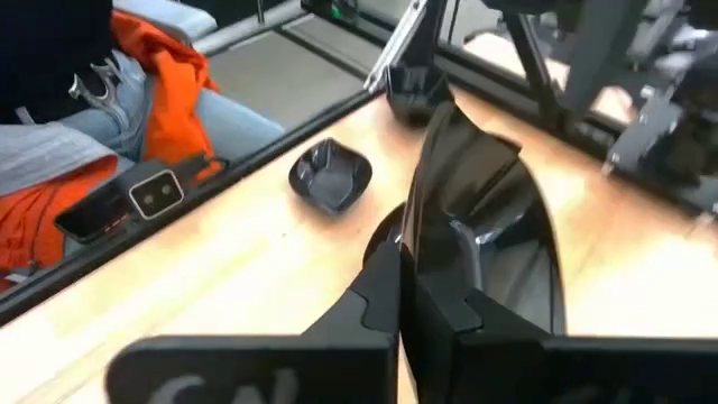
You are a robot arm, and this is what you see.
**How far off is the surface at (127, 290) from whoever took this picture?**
32.6cm.

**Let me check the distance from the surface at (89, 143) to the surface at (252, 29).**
210.5cm.

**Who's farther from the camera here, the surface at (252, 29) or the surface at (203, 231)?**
The surface at (252, 29).

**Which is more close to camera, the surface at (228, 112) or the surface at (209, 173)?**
The surface at (209, 173).

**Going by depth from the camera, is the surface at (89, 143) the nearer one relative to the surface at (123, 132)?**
Yes.

